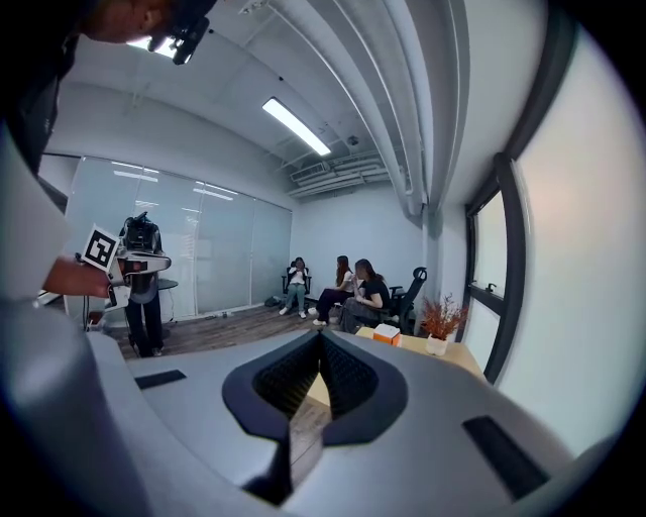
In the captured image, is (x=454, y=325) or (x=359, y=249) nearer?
(x=454, y=325)

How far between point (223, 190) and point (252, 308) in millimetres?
2489

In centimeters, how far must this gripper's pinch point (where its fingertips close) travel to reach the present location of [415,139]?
128.5

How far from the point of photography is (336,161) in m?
2.828

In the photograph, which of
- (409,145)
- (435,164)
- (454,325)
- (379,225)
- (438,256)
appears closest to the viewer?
(454,325)

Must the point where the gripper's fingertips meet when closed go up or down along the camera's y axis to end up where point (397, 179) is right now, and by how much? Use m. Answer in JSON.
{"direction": "up", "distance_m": 0.876}

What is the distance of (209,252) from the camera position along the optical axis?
7.732 ft

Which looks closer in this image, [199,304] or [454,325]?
[454,325]

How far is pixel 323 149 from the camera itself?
208.3 cm

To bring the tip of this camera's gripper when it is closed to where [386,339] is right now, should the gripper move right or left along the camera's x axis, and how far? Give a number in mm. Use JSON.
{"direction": "right", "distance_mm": 218}

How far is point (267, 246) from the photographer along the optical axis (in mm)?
3402

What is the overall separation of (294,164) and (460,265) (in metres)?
3.871

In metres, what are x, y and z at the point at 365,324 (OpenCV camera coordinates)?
(0.565, 0.859, 1.798)

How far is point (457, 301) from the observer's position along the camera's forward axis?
1.304 m

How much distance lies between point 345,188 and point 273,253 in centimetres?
230.6

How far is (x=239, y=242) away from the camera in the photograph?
2833 mm

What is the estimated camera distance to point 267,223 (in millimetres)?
3372

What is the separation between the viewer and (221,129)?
2162 millimetres

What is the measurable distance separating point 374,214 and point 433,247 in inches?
50.83

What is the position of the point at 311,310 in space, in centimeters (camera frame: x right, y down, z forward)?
(-19.3, 103.1, 283.3)

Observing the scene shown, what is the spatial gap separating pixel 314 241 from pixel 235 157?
8.438 feet

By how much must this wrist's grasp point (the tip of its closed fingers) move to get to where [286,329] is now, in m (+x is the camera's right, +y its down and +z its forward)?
(-0.557, 1.110, 2.159)

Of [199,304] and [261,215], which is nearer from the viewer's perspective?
[199,304]

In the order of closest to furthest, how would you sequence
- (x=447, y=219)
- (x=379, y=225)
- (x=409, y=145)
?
(x=409, y=145) < (x=447, y=219) < (x=379, y=225)

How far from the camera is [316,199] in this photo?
3.734 metres

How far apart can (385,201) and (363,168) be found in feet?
2.571

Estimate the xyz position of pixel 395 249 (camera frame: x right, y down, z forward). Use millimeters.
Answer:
(1405, -137, 2725)
